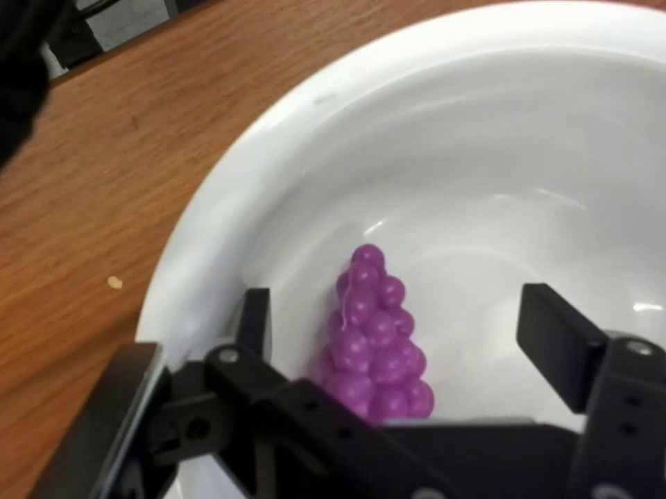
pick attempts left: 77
Operator: I want to know how far the white bowl seen at (207, 229) is from the camera. [millimetres] No need to be exact. Spell it out.
Robot: One hundred forty-six millimetres.
Operator: Tell me how far it is between the plastic grapes seen at (379, 339) and the white bowl seen at (207, 229). [millimetres] No need to be exact. Spell it out.
Robot: Seventy-four millimetres.
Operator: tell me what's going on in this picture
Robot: a black gripper is reaching into a white bowl with a bunch of purple toy grapes in it, on a wooden surface.
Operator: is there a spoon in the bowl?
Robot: no, there's no spoon
Operator: Between point (567, 73) and point (164, 299), how far is it (millimetres)? No need to be exact. Spell it out.
Robot: One hundred thirty-nine millimetres.
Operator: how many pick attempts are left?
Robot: there are 77 pick attempts left.
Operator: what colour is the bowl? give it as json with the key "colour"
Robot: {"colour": "white"}
